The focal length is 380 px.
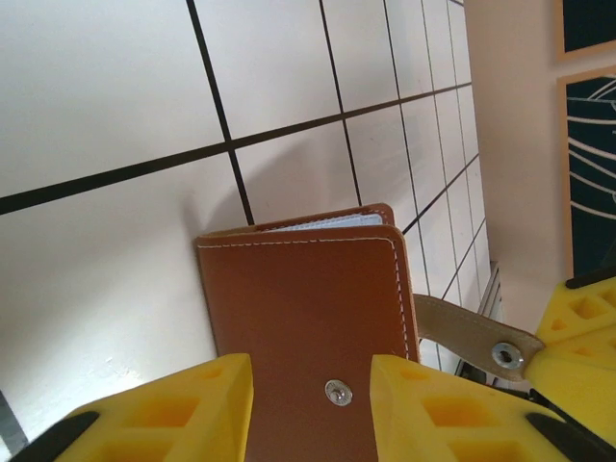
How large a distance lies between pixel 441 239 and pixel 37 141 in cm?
36.5

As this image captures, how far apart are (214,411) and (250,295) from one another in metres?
0.06

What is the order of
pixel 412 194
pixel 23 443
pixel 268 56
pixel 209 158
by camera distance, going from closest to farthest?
pixel 23 443, pixel 209 158, pixel 268 56, pixel 412 194

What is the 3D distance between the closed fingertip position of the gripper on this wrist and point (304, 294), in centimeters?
2.7

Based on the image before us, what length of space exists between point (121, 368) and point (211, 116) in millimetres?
94

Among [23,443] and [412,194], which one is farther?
[412,194]

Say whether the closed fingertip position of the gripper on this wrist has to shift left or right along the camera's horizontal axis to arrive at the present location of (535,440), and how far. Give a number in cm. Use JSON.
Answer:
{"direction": "right", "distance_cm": 3.3}

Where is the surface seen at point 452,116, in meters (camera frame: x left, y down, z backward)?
(-0.172, -0.136, -0.443)

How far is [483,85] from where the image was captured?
57.1cm

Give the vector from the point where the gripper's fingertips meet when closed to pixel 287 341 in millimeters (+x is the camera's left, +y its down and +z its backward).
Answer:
(8, 1, -31)

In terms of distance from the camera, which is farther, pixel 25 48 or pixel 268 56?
pixel 268 56

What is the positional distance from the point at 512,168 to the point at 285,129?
1.743 feet

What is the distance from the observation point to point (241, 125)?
161 mm

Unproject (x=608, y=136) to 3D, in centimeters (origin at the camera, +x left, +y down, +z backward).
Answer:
(-42.4, -13.6, -52.8)

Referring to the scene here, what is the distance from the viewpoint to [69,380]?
0.343 ft

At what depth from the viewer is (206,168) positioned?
145 mm

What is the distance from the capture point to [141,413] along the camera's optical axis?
0.226ft

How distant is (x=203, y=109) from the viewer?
0.475 ft

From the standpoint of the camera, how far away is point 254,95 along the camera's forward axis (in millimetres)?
168

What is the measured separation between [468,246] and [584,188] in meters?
0.23

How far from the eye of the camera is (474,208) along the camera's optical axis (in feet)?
1.74

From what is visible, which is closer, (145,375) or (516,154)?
(145,375)

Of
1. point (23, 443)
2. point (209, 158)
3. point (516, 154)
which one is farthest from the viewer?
point (516, 154)

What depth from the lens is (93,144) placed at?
111mm

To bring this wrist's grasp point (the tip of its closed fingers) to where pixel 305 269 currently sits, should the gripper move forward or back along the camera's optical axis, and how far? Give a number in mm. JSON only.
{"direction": "forward", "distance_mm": 19}

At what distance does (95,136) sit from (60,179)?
0.67 inches

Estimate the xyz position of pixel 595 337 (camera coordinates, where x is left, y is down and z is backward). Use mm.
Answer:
(-100, 36, -131)
